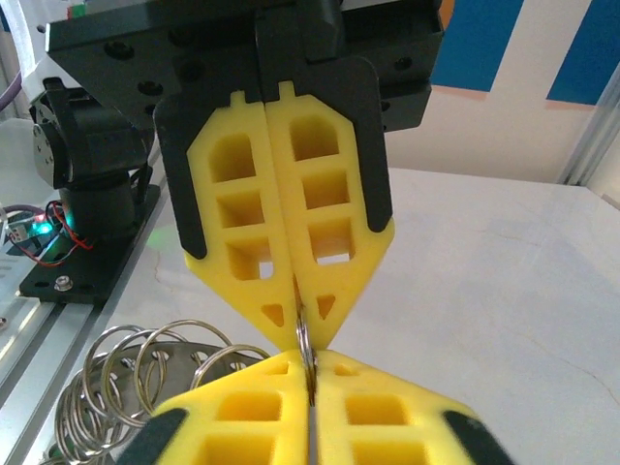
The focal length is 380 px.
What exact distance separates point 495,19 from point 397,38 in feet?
2.022

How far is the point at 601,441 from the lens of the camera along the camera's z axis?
0.274m

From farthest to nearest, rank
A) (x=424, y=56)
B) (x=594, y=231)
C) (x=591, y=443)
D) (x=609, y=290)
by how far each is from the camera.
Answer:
(x=594, y=231)
(x=609, y=290)
(x=591, y=443)
(x=424, y=56)

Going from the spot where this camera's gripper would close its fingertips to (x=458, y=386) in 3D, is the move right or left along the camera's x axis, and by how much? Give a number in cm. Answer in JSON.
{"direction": "right", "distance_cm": 11.7}

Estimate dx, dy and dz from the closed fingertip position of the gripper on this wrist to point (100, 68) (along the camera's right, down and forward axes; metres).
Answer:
(-0.054, -0.075, 0.001)

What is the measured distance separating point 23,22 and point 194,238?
30.1cm

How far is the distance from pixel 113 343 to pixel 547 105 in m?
0.760

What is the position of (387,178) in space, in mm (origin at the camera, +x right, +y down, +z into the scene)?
(18, -13, 89)

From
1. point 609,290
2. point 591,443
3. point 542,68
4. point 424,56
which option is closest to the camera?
point 424,56

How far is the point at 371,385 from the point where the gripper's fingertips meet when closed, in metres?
0.024

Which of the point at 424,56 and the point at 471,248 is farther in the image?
the point at 471,248

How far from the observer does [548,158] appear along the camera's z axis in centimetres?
73.3

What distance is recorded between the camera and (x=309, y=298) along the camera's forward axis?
0.093 meters

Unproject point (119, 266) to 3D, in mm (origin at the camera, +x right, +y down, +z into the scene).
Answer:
(-173, 32, 348)

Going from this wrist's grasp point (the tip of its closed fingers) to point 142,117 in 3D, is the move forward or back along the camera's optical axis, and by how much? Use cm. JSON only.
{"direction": "forward", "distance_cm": 2.5}

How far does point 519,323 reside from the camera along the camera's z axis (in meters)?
0.367

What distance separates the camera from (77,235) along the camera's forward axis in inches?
14.07

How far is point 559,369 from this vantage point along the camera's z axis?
0.325 m

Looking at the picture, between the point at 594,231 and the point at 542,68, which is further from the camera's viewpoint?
the point at 542,68

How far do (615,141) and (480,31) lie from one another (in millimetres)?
333

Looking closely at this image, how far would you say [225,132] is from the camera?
0.088 metres

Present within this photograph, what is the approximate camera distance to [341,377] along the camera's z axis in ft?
0.249

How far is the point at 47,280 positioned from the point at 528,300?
1.509ft

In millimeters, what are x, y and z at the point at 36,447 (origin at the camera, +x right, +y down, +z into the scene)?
(-161, 127, 224)

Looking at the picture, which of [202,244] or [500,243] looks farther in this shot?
[500,243]

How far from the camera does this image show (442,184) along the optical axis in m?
0.615

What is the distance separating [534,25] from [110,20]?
70.7cm
